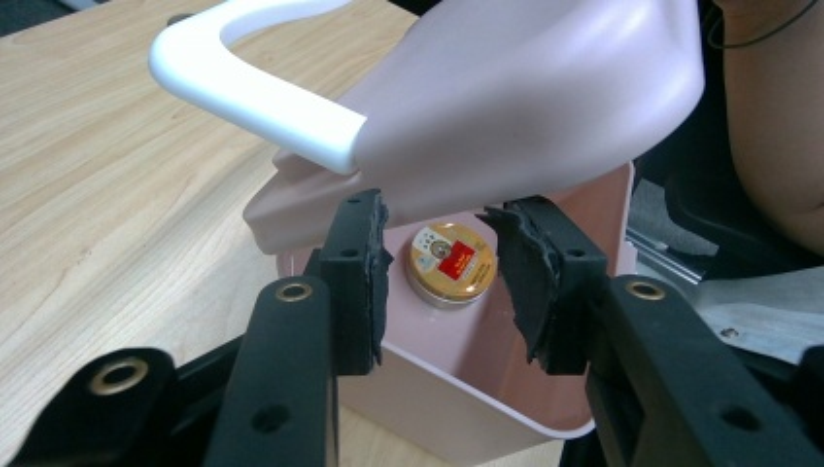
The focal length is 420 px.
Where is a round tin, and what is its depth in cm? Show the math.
Location: (449, 257)
Endpoints: (417, 233), (479, 295)
Size in pixels = sqrt((479 - 417)^2 + (295 - 233)^2) = 88 px
Actual size: about 6.9 cm
Depth = focal length * actual size / size in pixels = 420 * 6.9 / 88 = 32.9 cm
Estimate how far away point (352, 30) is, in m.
0.54
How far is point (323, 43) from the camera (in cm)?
50.9
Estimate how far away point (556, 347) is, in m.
0.09
